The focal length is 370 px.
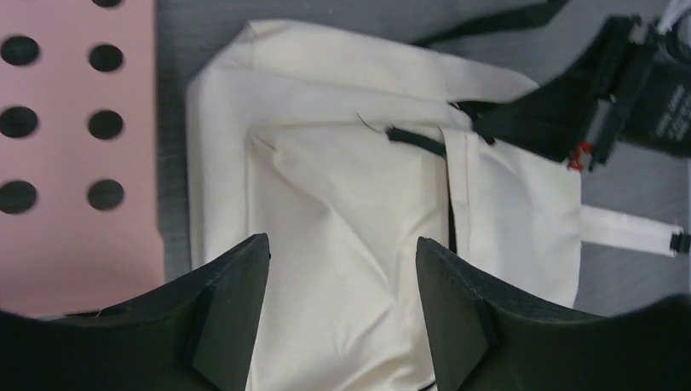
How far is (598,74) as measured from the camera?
0.792 feet

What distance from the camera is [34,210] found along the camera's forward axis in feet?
0.68

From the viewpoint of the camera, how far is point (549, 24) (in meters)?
0.43

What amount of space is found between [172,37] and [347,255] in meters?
0.21

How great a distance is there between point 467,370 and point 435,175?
0.22m

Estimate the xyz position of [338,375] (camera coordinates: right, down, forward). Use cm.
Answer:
(-0.5, 13.9, 28.4)

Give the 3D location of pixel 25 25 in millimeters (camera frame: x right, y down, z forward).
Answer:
(-190, -101, 218)

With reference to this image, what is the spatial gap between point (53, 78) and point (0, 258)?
0.350 ft

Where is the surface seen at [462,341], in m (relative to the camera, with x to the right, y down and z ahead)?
(0.029, 0.036, 0.090)

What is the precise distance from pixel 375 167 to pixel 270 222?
85 millimetres

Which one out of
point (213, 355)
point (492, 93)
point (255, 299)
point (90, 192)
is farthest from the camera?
point (492, 93)

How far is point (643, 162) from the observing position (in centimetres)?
51.9

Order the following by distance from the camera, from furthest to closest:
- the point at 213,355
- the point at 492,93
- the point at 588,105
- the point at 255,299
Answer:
the point at 492,93 → the point at 588,105 → the point at 255,299 → the point at 213,355

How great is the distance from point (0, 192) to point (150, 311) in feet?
0.67

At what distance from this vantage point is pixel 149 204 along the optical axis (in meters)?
0.23

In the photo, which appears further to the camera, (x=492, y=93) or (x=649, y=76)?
(x=492, y=93)

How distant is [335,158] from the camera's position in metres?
0.26

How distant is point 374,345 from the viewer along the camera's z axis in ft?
0.94

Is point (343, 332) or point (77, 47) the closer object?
point (77, 47)

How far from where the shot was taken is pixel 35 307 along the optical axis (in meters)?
0.20

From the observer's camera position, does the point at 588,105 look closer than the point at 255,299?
No

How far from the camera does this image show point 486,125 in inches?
12.28

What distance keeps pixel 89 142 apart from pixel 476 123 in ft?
0.94
